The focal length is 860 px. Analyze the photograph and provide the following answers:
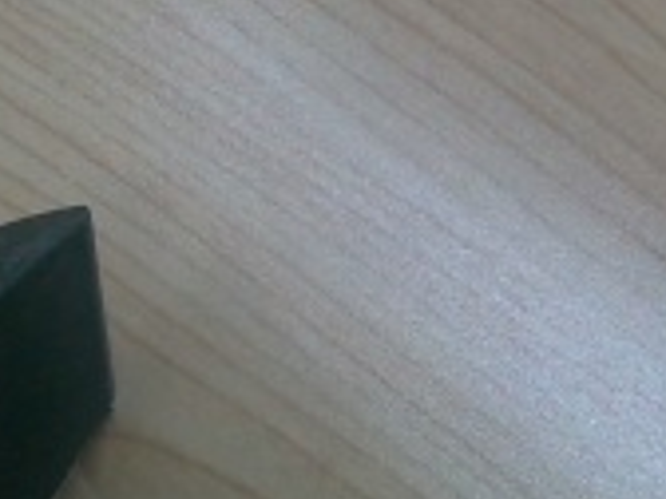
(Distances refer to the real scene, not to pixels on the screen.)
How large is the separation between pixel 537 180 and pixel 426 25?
2.8 cm

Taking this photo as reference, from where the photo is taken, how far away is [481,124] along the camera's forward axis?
0.110m

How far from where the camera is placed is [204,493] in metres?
0.097

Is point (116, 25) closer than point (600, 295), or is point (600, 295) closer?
point (600, 295)

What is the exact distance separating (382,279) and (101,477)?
38mm

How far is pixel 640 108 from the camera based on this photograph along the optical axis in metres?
0.108

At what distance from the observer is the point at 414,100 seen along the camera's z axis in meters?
0.113

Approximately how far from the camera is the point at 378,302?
0.338ft

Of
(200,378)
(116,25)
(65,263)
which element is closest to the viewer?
(65,263)

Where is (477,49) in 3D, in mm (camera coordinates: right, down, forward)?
(20, -27, 115)

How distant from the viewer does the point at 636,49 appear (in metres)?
0.112

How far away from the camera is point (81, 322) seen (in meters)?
0.084

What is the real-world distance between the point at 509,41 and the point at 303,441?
2.31 inches

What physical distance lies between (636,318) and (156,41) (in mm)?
74

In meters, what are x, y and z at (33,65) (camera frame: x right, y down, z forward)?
(-0.040, -0.025, 0.122)

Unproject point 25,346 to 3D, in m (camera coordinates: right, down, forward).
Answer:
(-0.025, 0.008, 0.076)

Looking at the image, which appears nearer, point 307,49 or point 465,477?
point 465,477

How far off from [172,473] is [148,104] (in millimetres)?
48

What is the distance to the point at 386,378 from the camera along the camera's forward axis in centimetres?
9.9

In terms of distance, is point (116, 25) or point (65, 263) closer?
point (65, 263)

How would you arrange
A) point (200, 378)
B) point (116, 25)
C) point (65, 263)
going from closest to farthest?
point (65, 263), point (200, 378), point (116, 25)

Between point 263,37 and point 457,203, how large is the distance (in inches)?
1.45

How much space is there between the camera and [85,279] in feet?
0.278
